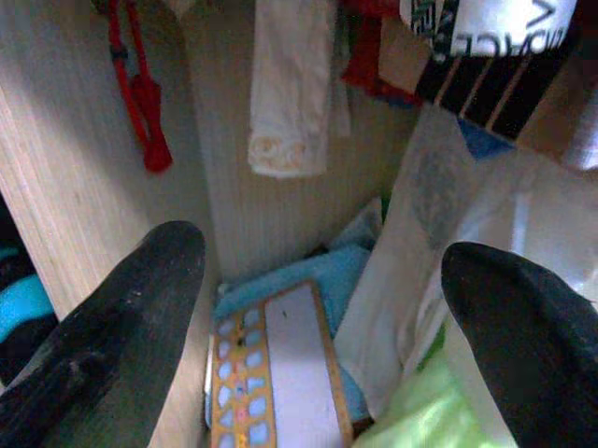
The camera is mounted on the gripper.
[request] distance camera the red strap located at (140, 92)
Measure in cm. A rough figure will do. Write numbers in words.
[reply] Thirty-four centimetres.
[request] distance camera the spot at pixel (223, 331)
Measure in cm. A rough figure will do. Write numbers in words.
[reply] Sixty-two centimetres.
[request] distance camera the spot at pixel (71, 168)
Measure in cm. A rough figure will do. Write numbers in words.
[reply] Twenty-eight centimetres.
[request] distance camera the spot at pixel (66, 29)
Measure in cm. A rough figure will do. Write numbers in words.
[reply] Twenty-six centimetres.
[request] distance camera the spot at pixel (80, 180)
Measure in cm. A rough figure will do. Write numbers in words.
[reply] Twenty-nine centimetres.
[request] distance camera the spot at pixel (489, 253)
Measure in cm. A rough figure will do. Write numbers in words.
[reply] Nine centimetres.
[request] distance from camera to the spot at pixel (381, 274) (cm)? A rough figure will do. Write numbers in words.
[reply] Fifty centimetres.
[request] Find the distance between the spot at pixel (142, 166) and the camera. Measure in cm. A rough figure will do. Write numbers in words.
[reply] Thirty-eight centimetres.
